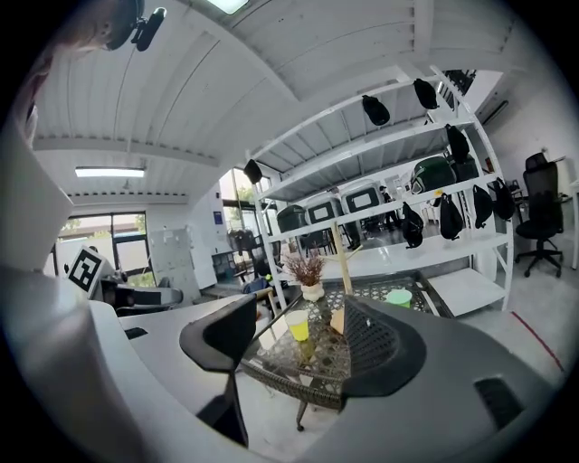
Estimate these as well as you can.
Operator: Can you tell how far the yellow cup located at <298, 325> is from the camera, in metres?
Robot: about 0.354 metres
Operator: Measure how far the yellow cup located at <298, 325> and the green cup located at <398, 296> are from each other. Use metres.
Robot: about 0.306 metres
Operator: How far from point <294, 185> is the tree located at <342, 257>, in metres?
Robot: about 0.997 metres
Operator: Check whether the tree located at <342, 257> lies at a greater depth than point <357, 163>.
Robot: nope
